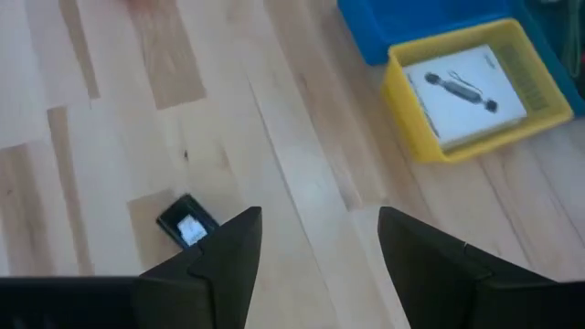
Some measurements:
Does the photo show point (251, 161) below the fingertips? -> No.
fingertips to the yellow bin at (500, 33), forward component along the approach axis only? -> Estimated 230 millimeters.
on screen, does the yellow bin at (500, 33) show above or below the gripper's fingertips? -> The yellow bin at (500, 33) appears above the gripper's fingertips in the photo.
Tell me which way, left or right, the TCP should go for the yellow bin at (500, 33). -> For the yellow bin at (500, 33), it's right.
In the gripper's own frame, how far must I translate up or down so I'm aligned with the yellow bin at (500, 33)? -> Move 78 millimeters up.
